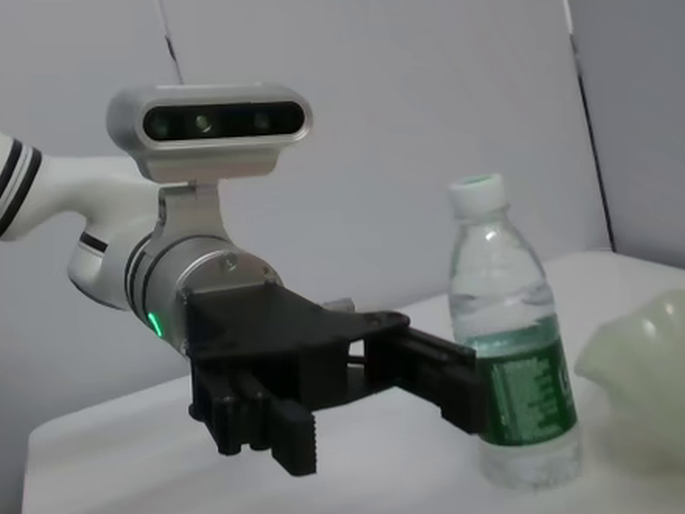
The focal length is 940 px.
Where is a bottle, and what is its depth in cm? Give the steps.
Location: (503, 315)
Edges: (476, 178), (538, 488)
Apparent size = √((538 − 476)² + (488 − 178)²) = 316 px
Actual size ≈ 17.9 cm
Depth = focal length × actual size ÷ apparent size = 940 × 17.9 ÷ 316 = 53.2 cm
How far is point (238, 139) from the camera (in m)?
0.444
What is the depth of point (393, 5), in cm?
92.2
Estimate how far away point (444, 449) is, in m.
0.614
